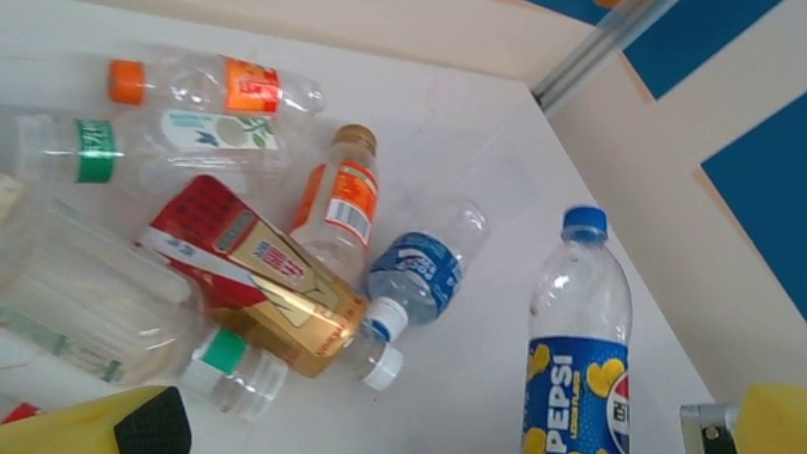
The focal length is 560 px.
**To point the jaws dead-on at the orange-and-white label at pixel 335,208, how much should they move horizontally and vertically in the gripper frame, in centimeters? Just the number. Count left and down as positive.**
(+8.6, +10.1)

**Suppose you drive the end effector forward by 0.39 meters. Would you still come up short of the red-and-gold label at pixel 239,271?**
no

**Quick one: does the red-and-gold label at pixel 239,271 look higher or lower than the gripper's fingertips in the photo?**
higher

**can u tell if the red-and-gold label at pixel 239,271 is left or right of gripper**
left

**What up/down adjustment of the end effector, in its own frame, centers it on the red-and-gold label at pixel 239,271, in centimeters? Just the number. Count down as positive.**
+10.2

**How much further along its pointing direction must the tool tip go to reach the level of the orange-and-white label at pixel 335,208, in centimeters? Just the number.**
28.7

